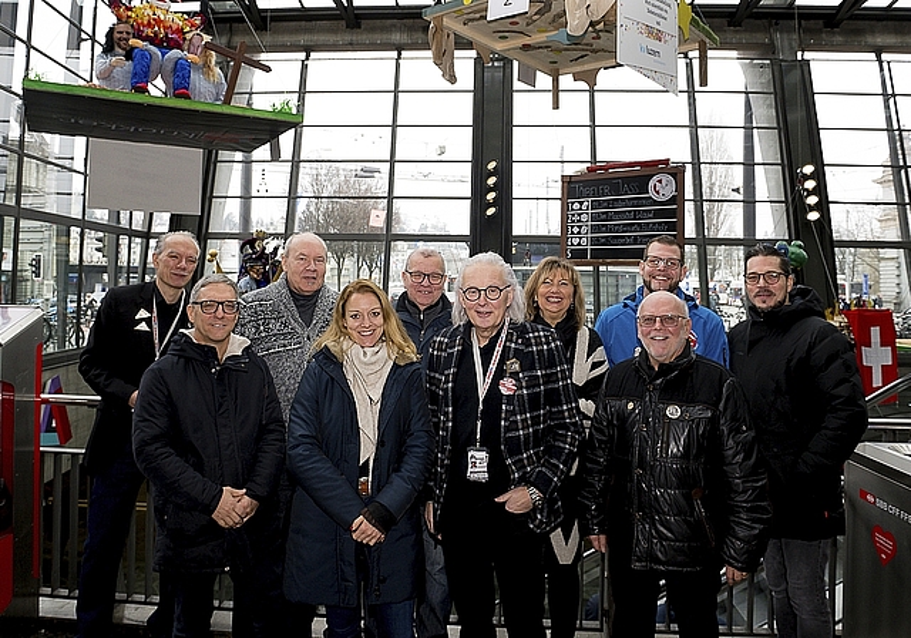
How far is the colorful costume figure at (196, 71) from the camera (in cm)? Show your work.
Endpoints: (196, 30), (196, 101)
Physical span ≈ 28.1 cm
Apparent span = 101 - 30 = 71 px
Focal length ≈ 740 px
Distance = focal length * physical span / apparent span = 740 * 28.1 / 71 = 292.9 cm
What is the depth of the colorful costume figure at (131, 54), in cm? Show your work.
Endpoints: (126, 22), (126, 91)
Physical span ≈ 26.7 cm
Apparent span = 91 - 22 = 69 px
Distance = focal length * physical span / apparent span = 740 * 26.7 / 69 = 286.3 cm
